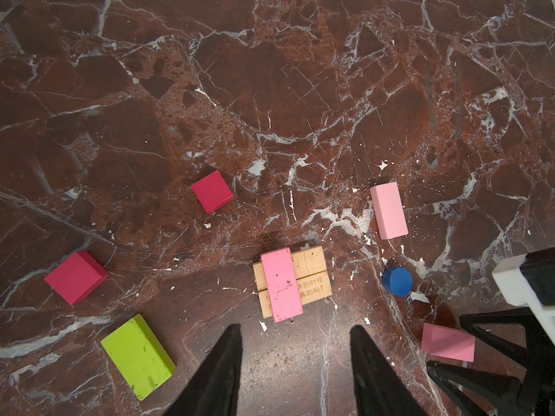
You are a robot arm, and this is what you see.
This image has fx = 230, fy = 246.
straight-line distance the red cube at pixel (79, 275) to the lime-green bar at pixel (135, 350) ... 0.078 m
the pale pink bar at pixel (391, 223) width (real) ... 0.033 m
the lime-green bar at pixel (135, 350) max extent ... 0.059 m
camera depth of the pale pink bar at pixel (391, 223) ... 0.273 m
